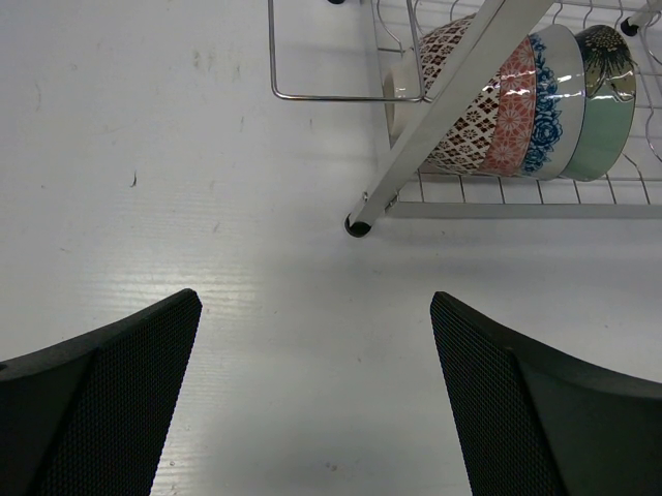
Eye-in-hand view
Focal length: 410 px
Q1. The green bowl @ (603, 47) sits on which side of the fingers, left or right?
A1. right

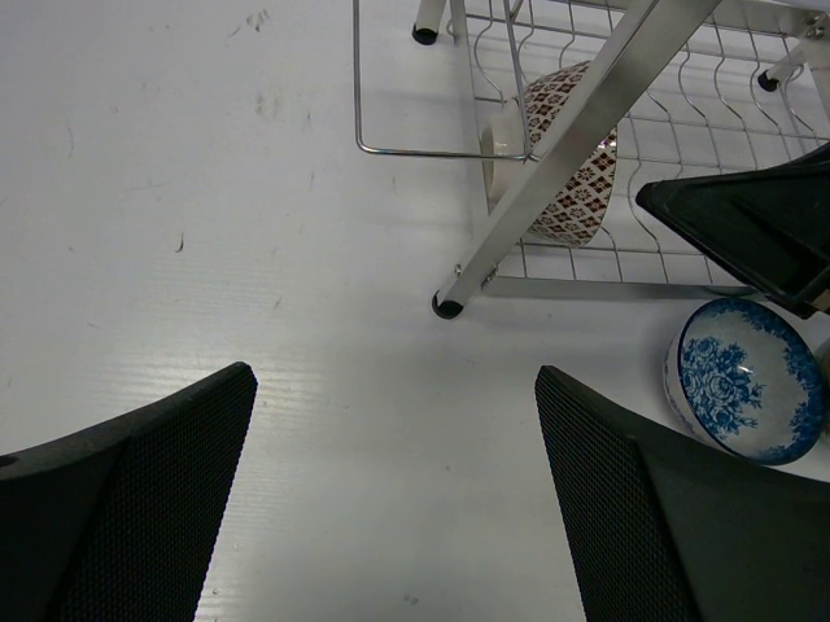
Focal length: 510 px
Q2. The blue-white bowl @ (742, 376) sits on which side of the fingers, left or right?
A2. right

